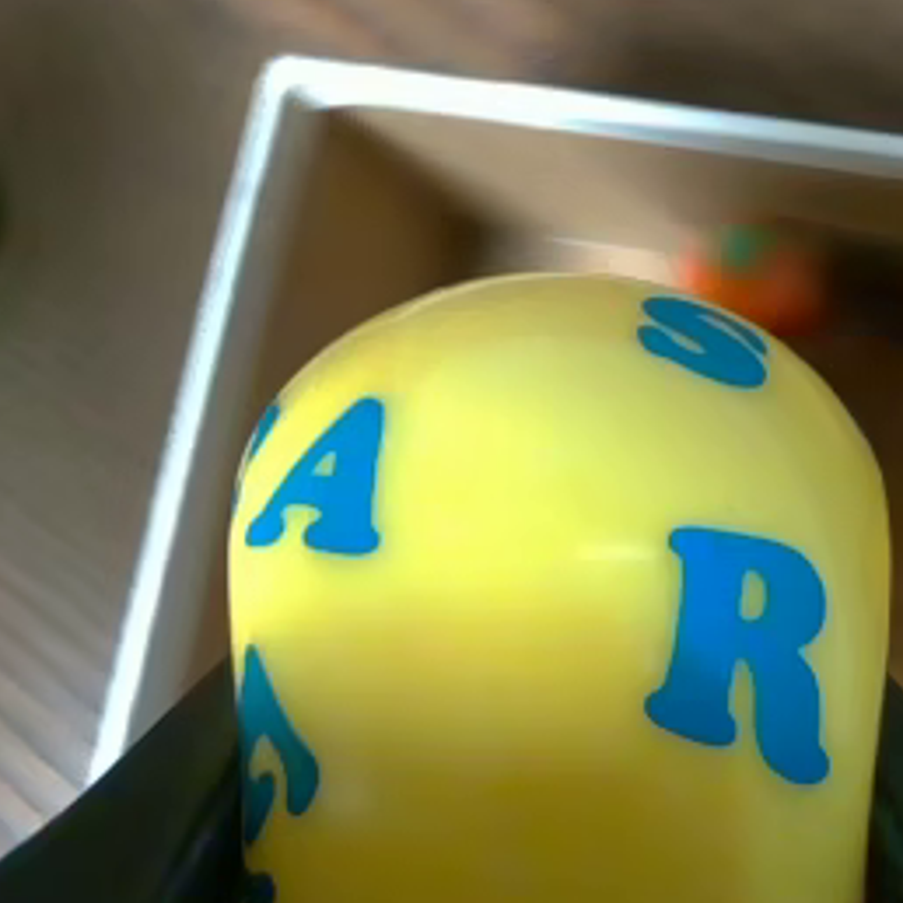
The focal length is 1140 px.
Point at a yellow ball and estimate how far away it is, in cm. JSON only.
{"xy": [558, 551], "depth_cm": 7.5}
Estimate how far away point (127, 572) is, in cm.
25.7
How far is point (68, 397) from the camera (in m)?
0.266
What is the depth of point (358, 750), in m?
0.073
